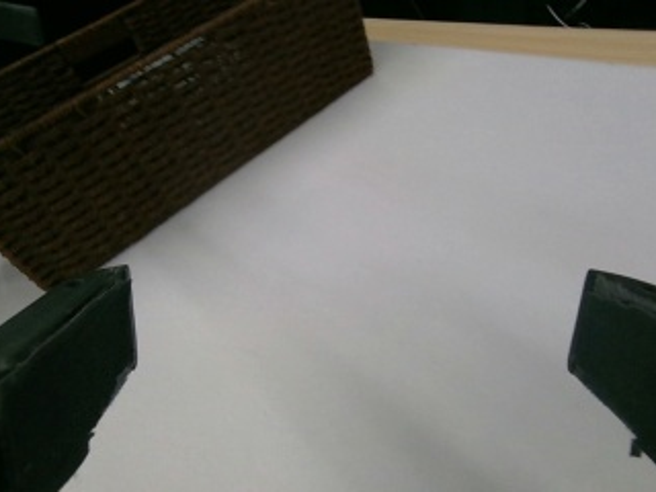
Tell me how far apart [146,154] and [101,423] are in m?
0.203

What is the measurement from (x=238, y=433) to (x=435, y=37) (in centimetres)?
49.8

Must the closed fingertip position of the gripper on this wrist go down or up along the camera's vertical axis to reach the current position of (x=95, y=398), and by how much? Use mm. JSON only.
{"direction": "down", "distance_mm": 19}

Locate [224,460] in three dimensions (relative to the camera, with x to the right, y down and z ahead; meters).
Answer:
(-0.052, 0.108, 0.222)

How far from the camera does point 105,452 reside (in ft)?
0.800

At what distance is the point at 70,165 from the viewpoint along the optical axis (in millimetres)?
319

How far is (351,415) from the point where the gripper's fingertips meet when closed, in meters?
0.132

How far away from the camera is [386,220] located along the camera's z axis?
1.018 feet

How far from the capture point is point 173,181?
37.6cm

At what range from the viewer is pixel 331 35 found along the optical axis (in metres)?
0.418

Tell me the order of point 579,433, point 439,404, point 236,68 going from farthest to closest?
1. point 236,68
2. point 439,404
3. point 579,433

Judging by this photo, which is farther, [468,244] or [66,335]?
[468,244]

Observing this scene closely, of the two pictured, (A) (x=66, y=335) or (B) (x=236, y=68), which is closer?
(A) (x=66, y=335)

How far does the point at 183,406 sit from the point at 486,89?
344 mm

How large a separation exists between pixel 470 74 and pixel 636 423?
395mm

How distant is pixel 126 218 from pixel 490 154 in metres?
0.290

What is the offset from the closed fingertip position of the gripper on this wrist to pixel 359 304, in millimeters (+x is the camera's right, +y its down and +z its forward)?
(15, 28, 153)

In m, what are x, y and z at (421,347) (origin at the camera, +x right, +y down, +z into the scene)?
(0.048, 0.053, 0.235)

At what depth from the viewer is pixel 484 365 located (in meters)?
0.218

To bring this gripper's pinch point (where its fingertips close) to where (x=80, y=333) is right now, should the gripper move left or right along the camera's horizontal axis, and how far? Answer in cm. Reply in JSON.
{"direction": "left", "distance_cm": 4.2}

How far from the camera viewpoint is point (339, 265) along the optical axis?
0.961 ft

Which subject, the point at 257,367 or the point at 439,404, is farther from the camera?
the point at 257,367

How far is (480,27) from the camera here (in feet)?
1.725

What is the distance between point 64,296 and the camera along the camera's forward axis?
7.3cm

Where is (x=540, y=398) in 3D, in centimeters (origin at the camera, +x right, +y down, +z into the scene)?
(9.4, 6.8, 20.1)

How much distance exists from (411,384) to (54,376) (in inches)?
7.33

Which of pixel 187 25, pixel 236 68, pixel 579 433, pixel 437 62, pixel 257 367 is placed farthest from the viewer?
pixel 187 25
